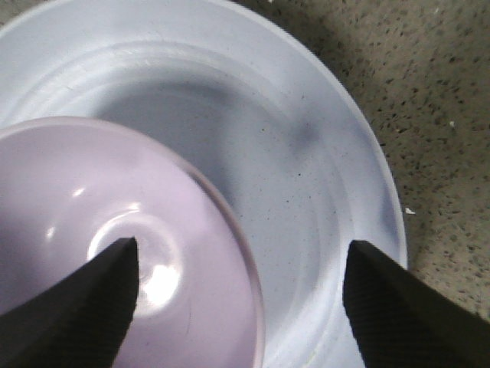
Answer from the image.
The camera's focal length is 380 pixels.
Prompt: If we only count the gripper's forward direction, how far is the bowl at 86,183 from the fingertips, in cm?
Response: Roughly 5.5 cm

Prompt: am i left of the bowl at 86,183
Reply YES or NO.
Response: NO

